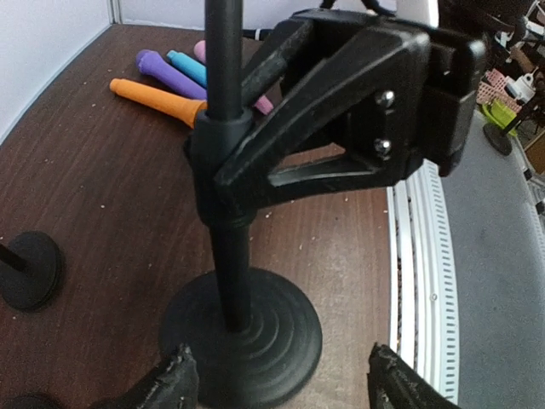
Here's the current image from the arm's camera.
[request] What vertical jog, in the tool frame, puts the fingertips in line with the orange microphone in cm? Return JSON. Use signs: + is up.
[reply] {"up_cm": 6.6}
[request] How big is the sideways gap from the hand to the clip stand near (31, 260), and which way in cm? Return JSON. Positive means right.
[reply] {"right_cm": -32.0}
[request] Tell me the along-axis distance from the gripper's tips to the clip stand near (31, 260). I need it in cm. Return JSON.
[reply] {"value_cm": 15.3}
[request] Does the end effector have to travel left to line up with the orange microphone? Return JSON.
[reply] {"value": true}
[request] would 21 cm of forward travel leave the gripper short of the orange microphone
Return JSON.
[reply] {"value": true}
